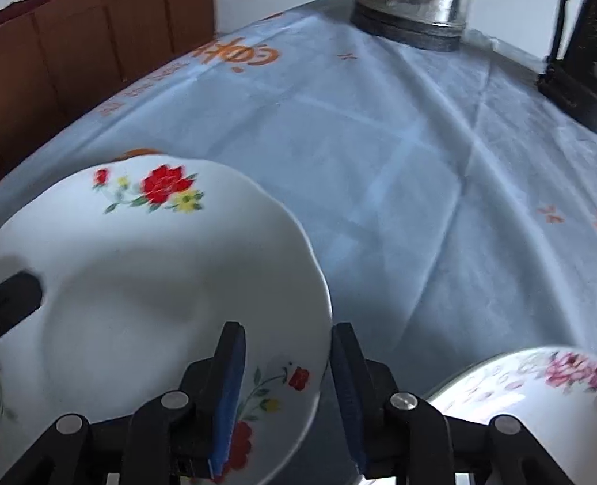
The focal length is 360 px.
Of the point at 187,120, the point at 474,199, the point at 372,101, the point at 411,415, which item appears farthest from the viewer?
the point at 372,101

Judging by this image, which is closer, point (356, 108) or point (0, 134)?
point (356, 108)

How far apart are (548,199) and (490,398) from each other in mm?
181

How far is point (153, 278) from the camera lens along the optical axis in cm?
16.5

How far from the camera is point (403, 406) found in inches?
2.93

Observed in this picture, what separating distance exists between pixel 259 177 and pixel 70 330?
13.7 cm

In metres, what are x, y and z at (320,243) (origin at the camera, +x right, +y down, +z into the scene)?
(0.012, 0.001, 0.183)

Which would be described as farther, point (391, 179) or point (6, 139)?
point (6, 139)

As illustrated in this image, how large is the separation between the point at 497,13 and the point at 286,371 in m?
1.714

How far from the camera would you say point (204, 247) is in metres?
0.169

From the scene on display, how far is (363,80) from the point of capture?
296 mm

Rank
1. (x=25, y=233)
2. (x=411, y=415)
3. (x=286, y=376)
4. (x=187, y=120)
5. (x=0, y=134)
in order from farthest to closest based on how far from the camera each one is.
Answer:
(x=0, y=134), (x=187, y=120), (x=25, y=233), (x=286, y=376), (x=411, y=415)

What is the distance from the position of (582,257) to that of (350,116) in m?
0.203

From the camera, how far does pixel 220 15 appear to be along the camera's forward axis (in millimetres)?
1983

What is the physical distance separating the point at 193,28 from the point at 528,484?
243.8cm

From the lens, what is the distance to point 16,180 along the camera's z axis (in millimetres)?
201

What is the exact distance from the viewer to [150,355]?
0.142 metres

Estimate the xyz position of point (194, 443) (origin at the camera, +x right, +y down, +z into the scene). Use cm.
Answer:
(-2.2, 4.4, 6.6)

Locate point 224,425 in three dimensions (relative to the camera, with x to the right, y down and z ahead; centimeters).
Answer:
(-1.8, 4.5, 7.7)

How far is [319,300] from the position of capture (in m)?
0.129

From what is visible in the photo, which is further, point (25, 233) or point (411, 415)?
point (25, 233)

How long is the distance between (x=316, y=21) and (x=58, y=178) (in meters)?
0.367

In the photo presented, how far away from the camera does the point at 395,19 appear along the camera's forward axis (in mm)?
361
